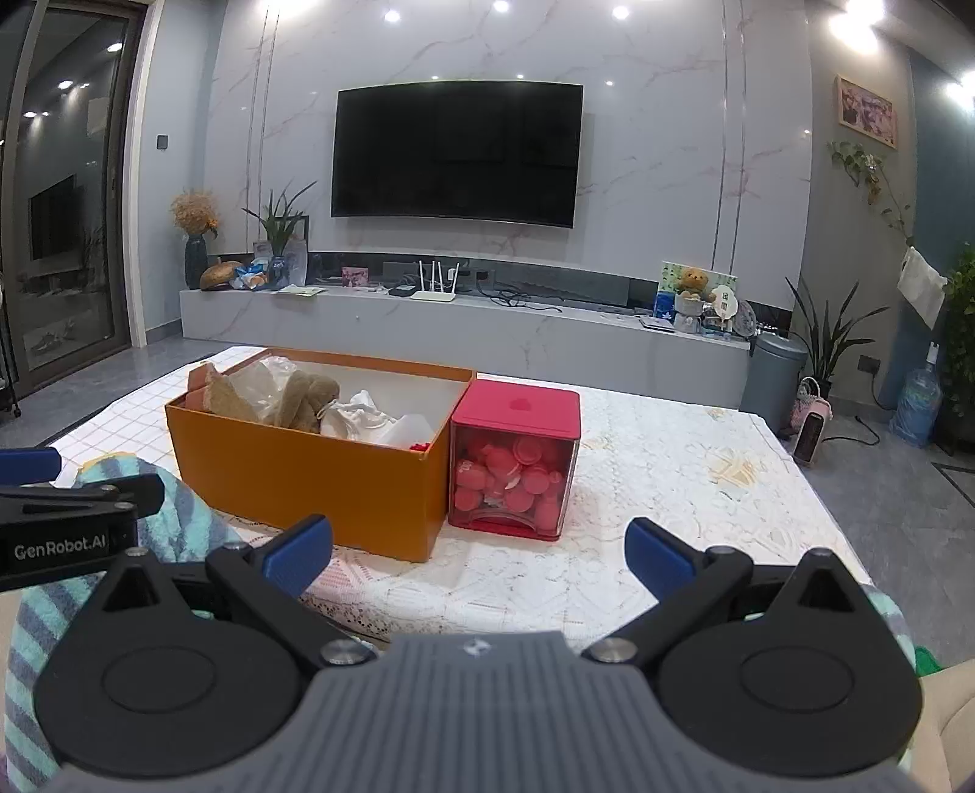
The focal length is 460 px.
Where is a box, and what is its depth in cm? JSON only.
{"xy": [516, 436], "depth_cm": 39.1}
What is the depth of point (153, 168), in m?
1.74
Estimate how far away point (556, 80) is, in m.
1.59
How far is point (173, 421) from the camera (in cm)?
37.2
